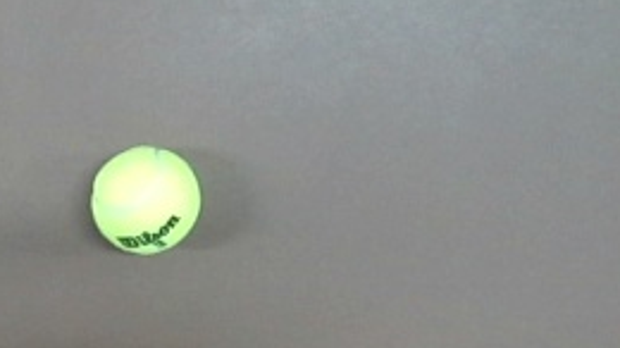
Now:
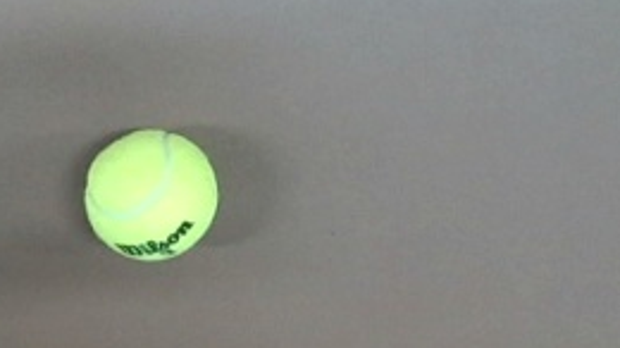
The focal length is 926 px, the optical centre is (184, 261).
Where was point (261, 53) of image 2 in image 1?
[234, 86]
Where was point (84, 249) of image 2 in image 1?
[91, 251]
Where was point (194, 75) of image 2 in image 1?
[180, 104]
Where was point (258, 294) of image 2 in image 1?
[237, 288]
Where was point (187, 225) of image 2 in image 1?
[175, 219]
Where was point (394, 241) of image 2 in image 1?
[349, 241]
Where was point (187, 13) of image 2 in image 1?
[173, 55]
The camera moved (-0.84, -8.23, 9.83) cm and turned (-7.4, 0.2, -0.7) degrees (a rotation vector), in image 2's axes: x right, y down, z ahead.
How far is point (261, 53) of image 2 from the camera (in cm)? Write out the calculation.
Same point in image 1: (234, 86)
Lens distortion: small
With the camera's turn undone = (234, 86) rotated by (7.4, -0.2, 0.7) degrees = (235, -41)
Shift in y = -41 - 53 = -94 px
Pixels from centre = -41 - 261 = -302 px
Depth = (focal length × move down - pixels from centre × move ahead) / shift = (926 × (-8.23) - (-302) × 9.83) / (-94) = (-7620.98 - (-2968.66)) / (-94) = -4652.32 / (-94) = 49.5 cm
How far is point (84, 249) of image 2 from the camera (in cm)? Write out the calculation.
Same point in image 1: (91, 251)
Lens distortion: small
With the camera's turn undone = (91, 251) rotated by (7.4, -0.2, 0.7) degrees = (88, 129)
Shift in y = 129 - 249 = -120 px
Pixels from centre = 129 - 261 = -132 px
Depth = (focal length × move down - pixels from centre × move ahead) / shift = (926 × (-8.23) - (-132) × 9.83) / (-120) = (-7620.98 - (-1297.56)) / (-120) = -6323.42 / (-120) = 52.7 cm
